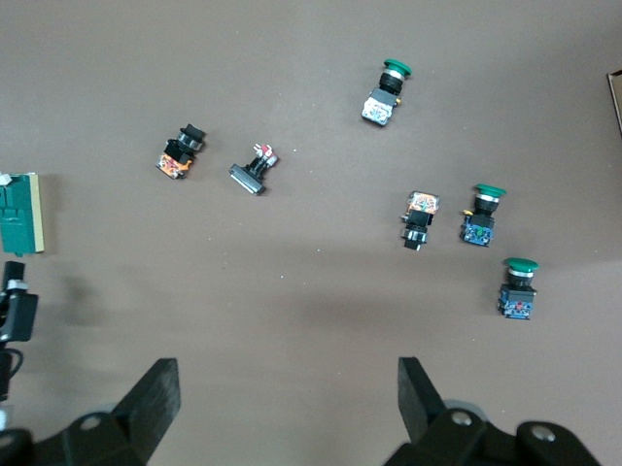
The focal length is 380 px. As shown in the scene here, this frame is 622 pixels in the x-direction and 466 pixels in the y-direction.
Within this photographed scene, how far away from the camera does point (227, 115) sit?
532 millimetres

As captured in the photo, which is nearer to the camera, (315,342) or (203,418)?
(315,342)

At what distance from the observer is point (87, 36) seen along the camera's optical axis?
1.769 feet

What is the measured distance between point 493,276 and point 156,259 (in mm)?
493

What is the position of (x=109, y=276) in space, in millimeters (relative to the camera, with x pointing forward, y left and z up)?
(587, 320, -65)

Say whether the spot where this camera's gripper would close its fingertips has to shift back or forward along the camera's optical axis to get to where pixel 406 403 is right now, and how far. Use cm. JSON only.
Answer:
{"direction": "back", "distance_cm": 2.8}

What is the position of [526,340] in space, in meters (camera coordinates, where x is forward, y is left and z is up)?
(0.527, -0.301, -0.150)

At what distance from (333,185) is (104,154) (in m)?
0.347

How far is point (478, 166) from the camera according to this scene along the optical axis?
19.84 inches

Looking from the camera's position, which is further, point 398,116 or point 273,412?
point 273,412

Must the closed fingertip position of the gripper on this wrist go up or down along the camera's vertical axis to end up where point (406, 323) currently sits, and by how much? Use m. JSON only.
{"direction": "down", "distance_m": 0.070}

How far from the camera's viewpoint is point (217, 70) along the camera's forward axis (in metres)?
0.525

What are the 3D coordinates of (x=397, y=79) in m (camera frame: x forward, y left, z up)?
(0.479, -0.107, 0.199)

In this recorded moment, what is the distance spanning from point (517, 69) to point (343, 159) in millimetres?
252

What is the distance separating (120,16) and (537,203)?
636 mm

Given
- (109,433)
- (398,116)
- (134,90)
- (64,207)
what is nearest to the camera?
(109,433)

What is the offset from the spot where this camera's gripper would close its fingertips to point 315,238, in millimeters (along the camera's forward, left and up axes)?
(378, -14, 54)

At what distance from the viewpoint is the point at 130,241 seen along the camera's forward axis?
574 millimetres

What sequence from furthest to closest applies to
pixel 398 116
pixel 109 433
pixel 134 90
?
pixel 134 90, pixel 398 116, pixel 109 433

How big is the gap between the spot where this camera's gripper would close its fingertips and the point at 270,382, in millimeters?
453

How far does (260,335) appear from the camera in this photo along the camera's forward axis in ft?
1.875

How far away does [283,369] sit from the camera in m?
0.575

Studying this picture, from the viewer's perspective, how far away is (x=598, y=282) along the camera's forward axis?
50.6cm

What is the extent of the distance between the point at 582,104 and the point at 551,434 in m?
0.527

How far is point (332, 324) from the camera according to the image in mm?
556

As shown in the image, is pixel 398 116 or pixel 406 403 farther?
pixel 398 116

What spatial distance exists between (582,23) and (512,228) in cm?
26.8
